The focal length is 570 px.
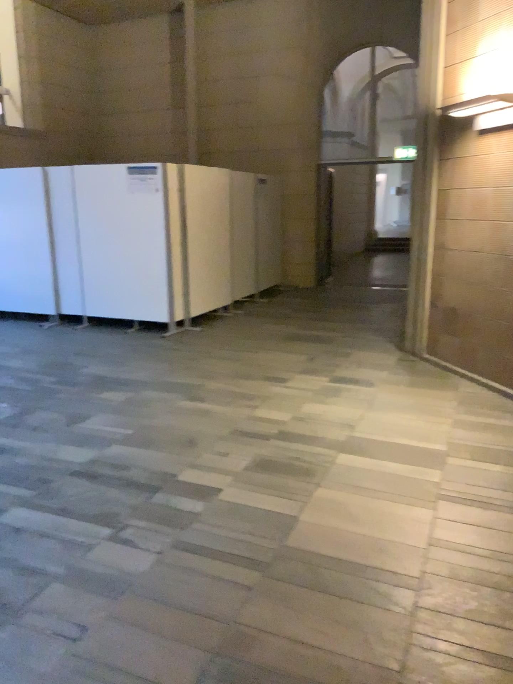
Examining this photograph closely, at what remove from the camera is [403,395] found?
4449 millimetres

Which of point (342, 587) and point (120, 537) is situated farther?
point (120, 537)

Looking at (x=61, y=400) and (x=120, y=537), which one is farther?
(x=61, y=400)

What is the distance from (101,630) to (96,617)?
0.26ft

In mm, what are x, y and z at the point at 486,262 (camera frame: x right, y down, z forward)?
(1827, -575, 4527)

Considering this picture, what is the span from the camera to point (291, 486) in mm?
3053

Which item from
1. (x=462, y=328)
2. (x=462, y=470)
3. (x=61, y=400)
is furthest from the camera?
(x=462, y=328)

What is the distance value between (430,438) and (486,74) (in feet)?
9.27

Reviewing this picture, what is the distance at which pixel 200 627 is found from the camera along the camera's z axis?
6.68ft

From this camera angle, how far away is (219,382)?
4.77 m

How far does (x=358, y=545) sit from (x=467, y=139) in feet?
11.7

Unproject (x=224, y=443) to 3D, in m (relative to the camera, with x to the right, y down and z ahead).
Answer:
(-0.19, 0.68, 3.59)

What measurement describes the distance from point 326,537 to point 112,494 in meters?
1.12

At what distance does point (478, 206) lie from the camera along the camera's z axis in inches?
180

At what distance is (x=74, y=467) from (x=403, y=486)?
1.83 m

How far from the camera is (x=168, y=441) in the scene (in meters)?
3.62

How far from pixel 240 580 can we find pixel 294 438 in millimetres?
1446

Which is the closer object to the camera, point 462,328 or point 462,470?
point 462,470

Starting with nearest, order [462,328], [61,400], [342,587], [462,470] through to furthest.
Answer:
1. [342,587]
2. [462,470]
3. [61,400]
4. [462,328]

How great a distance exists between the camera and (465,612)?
212cm

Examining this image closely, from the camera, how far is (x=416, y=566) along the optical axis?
2379mm

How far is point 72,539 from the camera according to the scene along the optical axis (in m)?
2.56

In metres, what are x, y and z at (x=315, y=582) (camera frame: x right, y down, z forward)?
(0.24, 0.99, 2.28)
